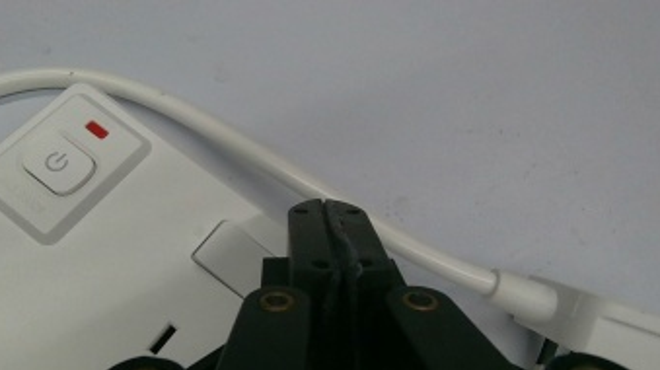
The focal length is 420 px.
Question: Measured horizontally, which side edge of the photo is a shorter distance from the white power strip at column 43, row 275: left or right?
Answer: left

Question: Zoomed in at the bottom of this image and scrolling up, which of the white power strip at column 43, row 275 or the power button at column 57, row 162 comes into view first?
Answer: the white power strip

Question: If a scanner read this picture from top to bottom, which of the red indicator at column 94, row 127 or the white power strip at column 43, row 275 would get scanned last?
Answer: the white power strip

